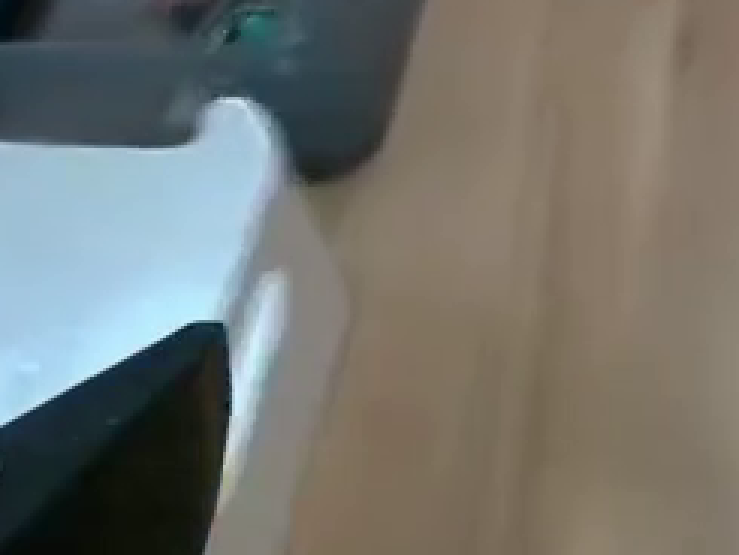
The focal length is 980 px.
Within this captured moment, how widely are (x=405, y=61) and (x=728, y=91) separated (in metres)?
0.108

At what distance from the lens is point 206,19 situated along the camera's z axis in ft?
1.241

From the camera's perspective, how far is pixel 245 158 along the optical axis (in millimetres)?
243

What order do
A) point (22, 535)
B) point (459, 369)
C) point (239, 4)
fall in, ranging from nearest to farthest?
point (22, 535), point (459, 369), point (239, 4)

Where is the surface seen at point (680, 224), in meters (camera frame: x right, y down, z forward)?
(0.090, -0.015, 0.279)

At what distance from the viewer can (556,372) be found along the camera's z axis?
0.893 ft

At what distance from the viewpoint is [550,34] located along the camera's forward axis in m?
0.324

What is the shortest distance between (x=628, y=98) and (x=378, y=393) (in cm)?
12.1

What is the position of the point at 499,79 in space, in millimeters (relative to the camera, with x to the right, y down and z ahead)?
(44, -66, 323)

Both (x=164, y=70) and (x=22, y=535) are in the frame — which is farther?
(x=164, y=70)

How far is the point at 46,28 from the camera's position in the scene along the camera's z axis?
40.5 centimetres

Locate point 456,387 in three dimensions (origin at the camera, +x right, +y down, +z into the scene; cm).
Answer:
(2.5, 3.1, 28.0)

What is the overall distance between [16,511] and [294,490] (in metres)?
0.217

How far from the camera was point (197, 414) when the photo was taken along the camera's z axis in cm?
9.4

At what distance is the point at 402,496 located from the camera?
0.890 feet

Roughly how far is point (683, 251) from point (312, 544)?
0.132 m

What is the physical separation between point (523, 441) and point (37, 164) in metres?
0.171

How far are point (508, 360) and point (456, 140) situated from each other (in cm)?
8.0

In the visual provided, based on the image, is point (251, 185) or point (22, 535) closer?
point (22, 535)

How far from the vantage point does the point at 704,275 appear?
0.885 ft

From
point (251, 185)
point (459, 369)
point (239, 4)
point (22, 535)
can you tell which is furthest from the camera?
point (239, 4)

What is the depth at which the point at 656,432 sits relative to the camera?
0.256 meters

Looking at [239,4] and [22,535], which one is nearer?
[22,535]
